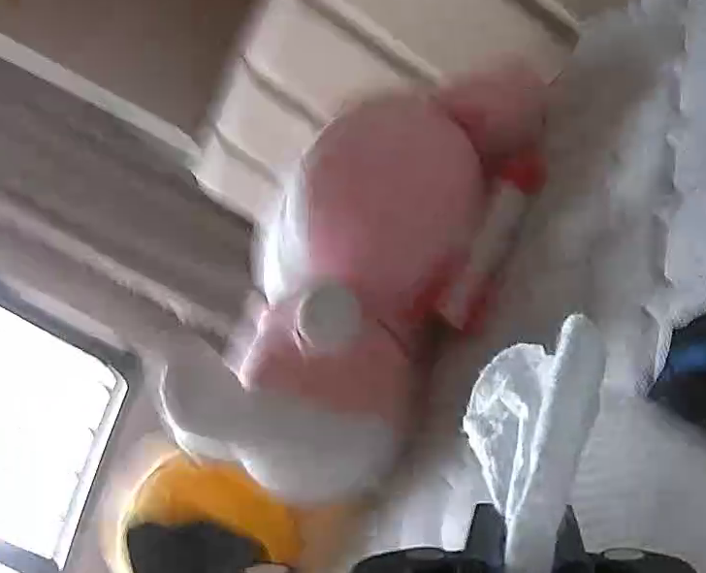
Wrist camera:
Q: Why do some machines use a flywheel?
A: A flywheel stores rotational energy and helps keep the machine's speed steady.
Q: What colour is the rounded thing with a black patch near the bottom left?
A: Yellow-orange
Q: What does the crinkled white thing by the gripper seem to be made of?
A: Thin plastic or paper
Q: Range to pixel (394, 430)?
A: 60.8 cm
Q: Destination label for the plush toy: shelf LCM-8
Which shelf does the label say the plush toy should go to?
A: Shelf LCM-8
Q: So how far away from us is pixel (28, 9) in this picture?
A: 132.5 cm
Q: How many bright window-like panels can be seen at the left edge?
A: There is one bright panel at the left edge.
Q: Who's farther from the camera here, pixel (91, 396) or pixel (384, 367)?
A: Pixel (91, 396)
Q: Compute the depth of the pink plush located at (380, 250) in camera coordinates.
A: 63.0 cm
